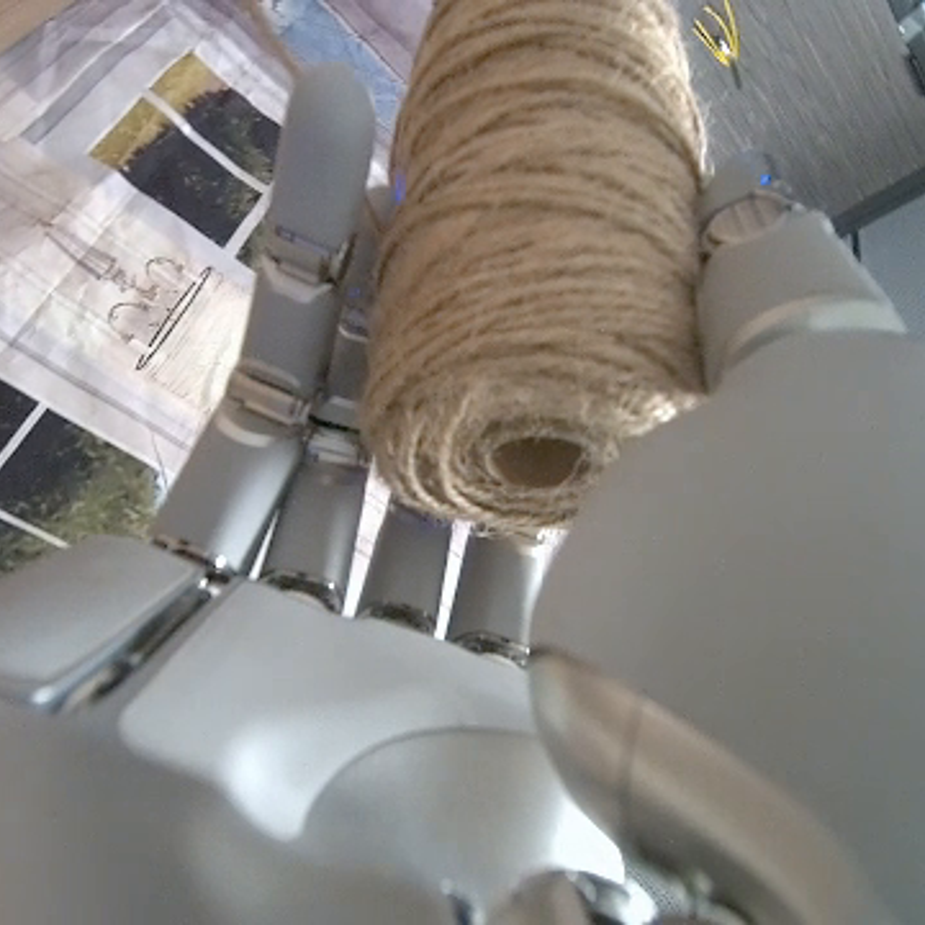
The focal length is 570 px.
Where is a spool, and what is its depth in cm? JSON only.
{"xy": [543, 245], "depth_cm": 8.3}
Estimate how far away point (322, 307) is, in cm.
10.2
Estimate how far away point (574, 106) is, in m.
0.090
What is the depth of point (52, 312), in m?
0.422
